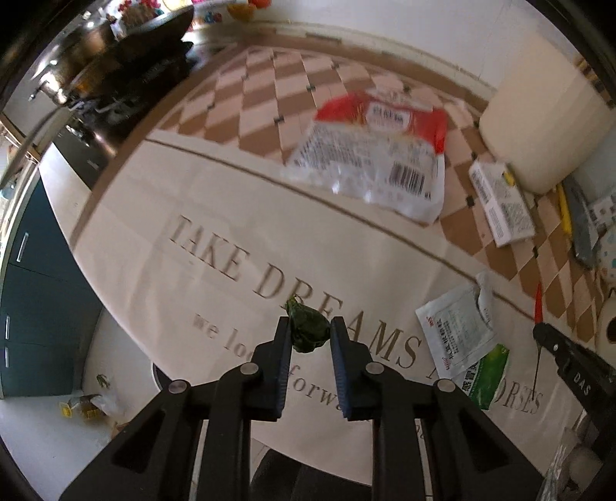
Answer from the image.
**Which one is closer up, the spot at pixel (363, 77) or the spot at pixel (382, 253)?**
the spot at pixel (382, 253)

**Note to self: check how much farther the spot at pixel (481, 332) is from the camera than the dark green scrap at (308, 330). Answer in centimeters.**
5.6cm

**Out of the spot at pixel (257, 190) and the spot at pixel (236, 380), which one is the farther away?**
the spot at pixel (257, 190)

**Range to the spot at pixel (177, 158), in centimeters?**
25.1cm

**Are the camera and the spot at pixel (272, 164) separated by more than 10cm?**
yes

